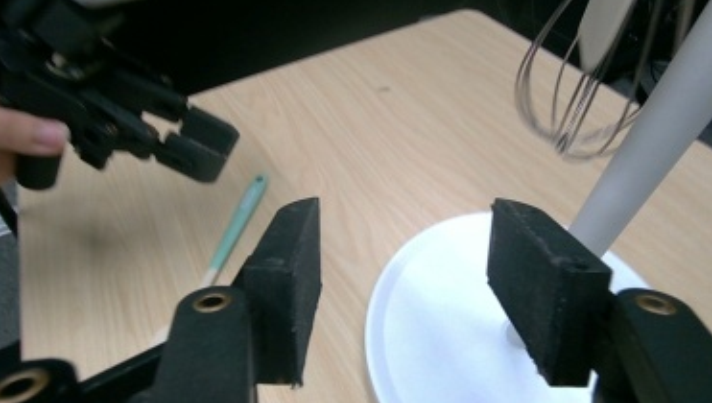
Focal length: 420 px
As seen in the photo, which lies farther from the camera: the point at (33, 45) or the point at (354, 296)? -> The point at (354, 296).
If you measured straight from the point at (119, 196) to the pole @ (672, 110) with a ruler, what would you get, in centimeters? -> ~41.4 cm.
Tell me: the pole @ (672, 110) or the point at (603, 311), which is nearer the camera? -> The point at (603, 311).
Between the point at (302, 79) and the point at (119, 196), which is nearer the lens? -> The point at (119, 196).
What distance is the point at (202, 210) from the camera at, in centimeters? -> ~37.5 cm.
I'd like the distance from the camera to the point at (348, 363). Give it in centimeters. -> ~28.0 cm.
